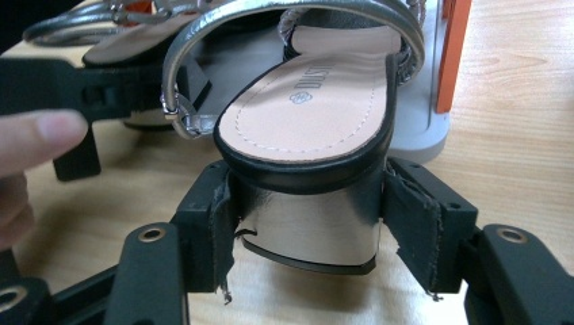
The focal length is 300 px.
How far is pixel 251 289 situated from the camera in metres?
0.13

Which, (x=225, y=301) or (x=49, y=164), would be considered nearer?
(x=225, y=301)

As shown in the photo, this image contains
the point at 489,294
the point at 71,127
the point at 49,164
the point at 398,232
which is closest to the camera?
the point at 489,294

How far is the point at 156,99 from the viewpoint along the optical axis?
157mm

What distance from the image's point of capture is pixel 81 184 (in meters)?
0.19

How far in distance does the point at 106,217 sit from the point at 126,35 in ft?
0.35

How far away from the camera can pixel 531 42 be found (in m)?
0.20

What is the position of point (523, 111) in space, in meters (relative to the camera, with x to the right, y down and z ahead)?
(0.133, -0.028, 0.164)

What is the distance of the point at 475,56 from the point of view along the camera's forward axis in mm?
203

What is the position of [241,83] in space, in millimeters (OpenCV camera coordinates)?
(-33, -58, 218)

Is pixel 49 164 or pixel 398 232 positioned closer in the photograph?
pixel 398 232

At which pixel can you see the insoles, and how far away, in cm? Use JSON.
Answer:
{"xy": [314, 107], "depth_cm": 8.8}

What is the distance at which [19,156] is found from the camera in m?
0.11

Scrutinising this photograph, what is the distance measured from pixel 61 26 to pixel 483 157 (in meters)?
0.23

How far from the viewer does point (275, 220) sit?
0.08 meters

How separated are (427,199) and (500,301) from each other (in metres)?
0.03

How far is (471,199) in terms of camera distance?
5.38 inches
